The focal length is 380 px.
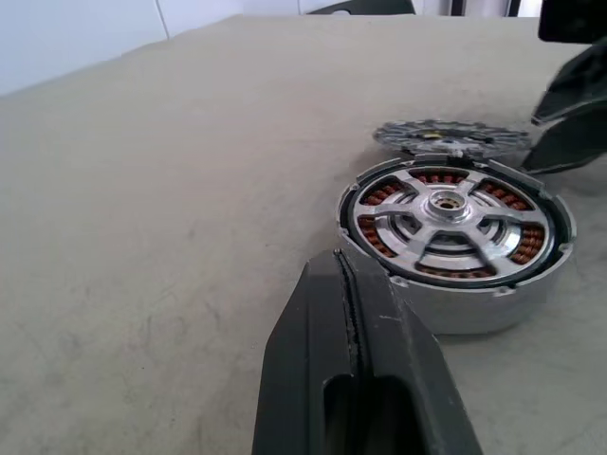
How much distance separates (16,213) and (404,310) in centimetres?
28.1

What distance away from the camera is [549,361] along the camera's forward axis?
0.13 meters

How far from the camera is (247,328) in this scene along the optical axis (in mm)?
157

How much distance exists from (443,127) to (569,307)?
128 mm

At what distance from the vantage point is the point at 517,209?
0.16m

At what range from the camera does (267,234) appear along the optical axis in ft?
0.66

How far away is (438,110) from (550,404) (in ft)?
0.81

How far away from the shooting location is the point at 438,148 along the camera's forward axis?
20.7cm

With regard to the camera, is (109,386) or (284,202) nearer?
(109,386)

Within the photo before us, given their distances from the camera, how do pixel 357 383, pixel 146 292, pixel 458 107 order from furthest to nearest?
1. pixel 458 107
2. pixel 146 292
3. pixel 357 383

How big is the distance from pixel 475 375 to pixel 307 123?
0.23 metres

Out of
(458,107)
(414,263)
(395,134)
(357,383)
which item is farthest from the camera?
(458,107)

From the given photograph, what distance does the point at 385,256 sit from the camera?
5.54 inches

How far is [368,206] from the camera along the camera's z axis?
0.17m

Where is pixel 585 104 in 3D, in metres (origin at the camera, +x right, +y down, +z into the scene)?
(0.135, -0.060, 0.175)

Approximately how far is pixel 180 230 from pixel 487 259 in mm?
159

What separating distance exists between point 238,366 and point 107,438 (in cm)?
5.0

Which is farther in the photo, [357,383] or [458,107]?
[458,107]

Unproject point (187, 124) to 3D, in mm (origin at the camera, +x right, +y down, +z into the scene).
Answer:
(-106, -96, 337)

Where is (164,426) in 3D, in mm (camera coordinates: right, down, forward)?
(-48, 68, 127)

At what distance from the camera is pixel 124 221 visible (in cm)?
22.7

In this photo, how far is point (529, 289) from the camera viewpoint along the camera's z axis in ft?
0.41

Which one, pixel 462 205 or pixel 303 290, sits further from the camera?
pixel 462 205
